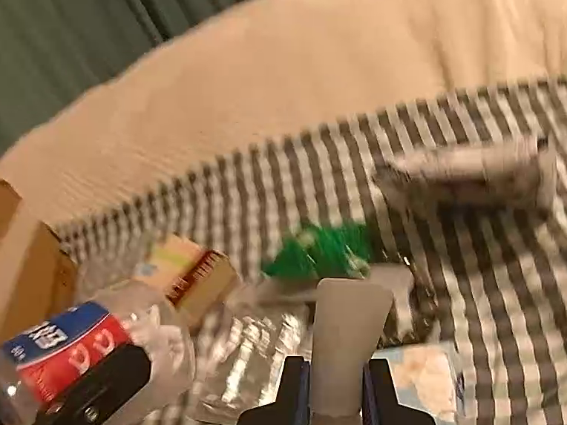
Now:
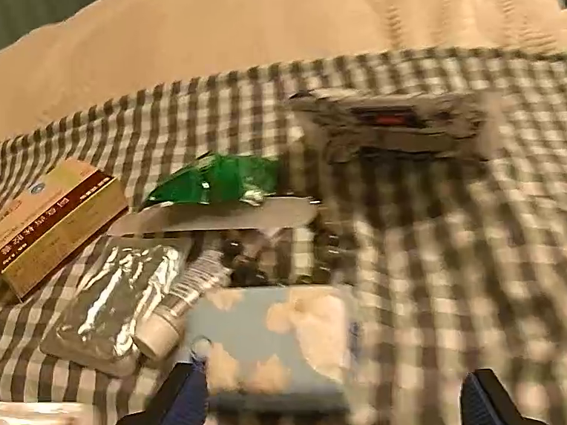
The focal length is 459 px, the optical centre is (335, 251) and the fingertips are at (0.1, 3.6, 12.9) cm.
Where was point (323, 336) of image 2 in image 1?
[437, 389]
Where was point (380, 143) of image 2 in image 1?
[454, 198]
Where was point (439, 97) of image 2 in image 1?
[502, 158]
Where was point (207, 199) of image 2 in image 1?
[316, 273]
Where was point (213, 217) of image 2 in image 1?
[323, 287]
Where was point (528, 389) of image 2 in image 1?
out of view
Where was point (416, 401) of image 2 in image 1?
out of view
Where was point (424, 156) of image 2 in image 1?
[494, 208]
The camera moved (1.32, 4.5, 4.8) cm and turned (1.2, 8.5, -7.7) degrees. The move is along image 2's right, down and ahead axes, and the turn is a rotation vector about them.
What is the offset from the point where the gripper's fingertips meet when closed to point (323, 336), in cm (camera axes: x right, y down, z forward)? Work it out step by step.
In image 1: (437, 389)
Lens distortion: too large to triangulate
Estimated depth ≈ 17.6 cm
Right of the camera = (x - centre x) * depth / focal length = (323 - 335) * 17.6 / 459 = -0.5 cm
Down from the camera = (y - centre y) * depth / focal length = (336 - 251) * 17.6 / 459 = 3.3 cm
Offset = (right, down, depth) - fingertips = (-0.5, 3.3, 17.6) - (0.1, 3.6, 12.9) = (-0.6, -0.3, 4.7) cm
If I closed now, would that point be between the fingertips? no
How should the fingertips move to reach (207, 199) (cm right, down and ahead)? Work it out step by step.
In image 1: (316, 273)
Lens distortion: small
Without the rotation = (316, 273) rotated by (-1.2, -8.5, 7.7) degrees = (243, 276)
Shift in y = 276 - 199 = 77 px
Pixels from centre = 276 - 251 = 25 px
Depth = (focal length * move down - pixels from centre * move ahead) / shift = (459 * 4.5 - 25 * 4.8) / 77 = (2065.5 - 120) / 77 = 1945.5 / 77 = 25.3 cm
Right of the camera ≈ -7.3 cm
Down from the camera ≈ -3.0 cm
Offset = (right, down, depth) - fingertips = (-7.3, -3.0, 25.3) - (0.1, 3.6, 12.9) = (-7.4, -6.6, 12.4) cm
If I closed now, would that point be between the fingertips? no
